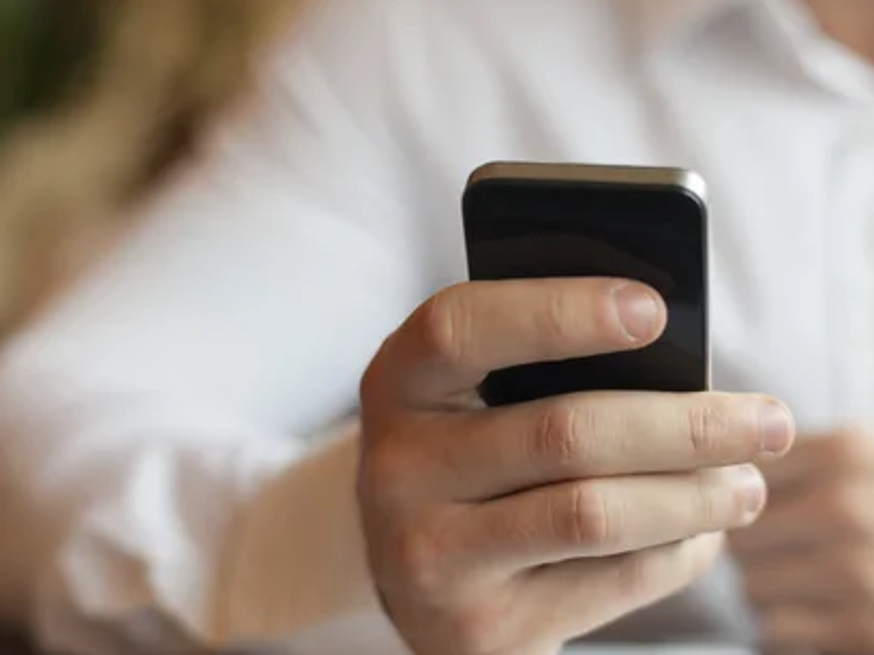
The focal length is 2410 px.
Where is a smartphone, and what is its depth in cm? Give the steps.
Pixel: (596, 247)
Opposite edges: (489, 163), (710, 371)
Size in the image = sqrt((710 - 489)**2 + (371 - 163)**2) = 303 px
Physical size ~ 7.0 cm
Distance = focal length * physical size / size in the image = 2410 * 7.0 / 303 = 55.7 cm
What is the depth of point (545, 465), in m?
0.581
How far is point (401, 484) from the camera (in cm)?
60.3
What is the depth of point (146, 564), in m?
0.749
